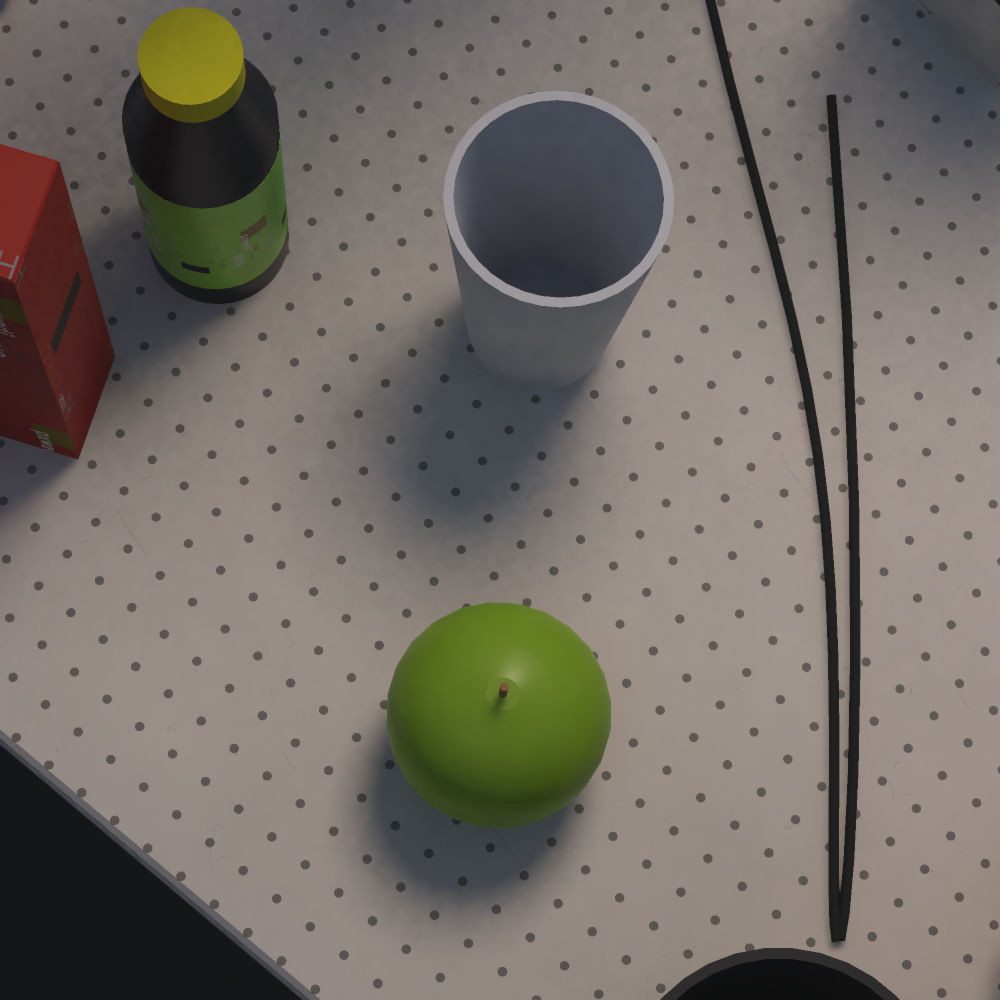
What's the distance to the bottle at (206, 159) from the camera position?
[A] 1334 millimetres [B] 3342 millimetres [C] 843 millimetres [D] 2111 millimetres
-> C
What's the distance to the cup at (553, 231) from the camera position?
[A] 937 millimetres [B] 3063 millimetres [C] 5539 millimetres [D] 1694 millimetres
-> A
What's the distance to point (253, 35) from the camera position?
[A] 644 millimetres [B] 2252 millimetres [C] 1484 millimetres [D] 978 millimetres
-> D
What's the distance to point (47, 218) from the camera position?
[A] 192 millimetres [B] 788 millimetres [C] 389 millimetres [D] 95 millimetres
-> B
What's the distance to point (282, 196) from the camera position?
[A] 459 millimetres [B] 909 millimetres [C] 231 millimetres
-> B
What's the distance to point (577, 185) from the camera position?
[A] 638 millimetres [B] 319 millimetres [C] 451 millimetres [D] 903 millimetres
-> D
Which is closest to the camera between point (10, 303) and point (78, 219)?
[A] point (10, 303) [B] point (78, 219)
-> A
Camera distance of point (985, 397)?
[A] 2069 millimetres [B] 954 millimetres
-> B
